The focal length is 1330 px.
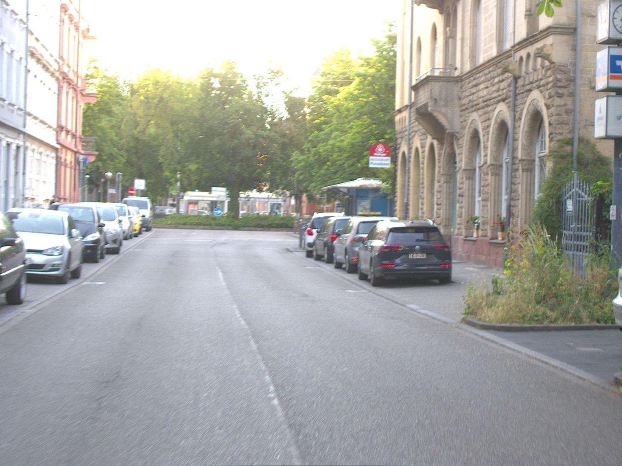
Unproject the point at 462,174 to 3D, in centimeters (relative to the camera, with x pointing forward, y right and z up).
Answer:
(4116, 466, 180)

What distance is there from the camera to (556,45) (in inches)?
1128

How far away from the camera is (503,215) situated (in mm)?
34684

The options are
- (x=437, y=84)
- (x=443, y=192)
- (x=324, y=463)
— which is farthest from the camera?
(x=443, y=192)

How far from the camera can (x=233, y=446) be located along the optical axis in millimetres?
8536

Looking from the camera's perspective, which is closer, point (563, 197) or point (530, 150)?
point (563, 197)

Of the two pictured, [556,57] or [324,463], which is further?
[556,57]

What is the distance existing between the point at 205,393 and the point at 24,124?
41.7m

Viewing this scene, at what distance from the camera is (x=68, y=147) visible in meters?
69.2

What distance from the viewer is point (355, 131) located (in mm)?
78646

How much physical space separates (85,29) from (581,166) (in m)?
52.7

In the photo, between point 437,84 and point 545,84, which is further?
point 437,84

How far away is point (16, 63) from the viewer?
49999 mm

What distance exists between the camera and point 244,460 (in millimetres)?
8102

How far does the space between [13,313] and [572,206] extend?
14.2 metres

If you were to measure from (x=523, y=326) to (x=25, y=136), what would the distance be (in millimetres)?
37669

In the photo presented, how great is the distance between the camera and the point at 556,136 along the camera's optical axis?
101 ft

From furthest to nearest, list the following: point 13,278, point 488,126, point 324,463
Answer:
point 488,126 → point 13,278 → point 324,463

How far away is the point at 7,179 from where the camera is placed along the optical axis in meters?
48.3

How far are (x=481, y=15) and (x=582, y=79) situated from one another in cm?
980

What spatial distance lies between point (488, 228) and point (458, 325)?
58.7ft

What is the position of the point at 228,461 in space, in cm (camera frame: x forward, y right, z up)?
(814, -51, -139)

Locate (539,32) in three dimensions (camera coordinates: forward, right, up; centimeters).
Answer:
(3083, 529, 460)
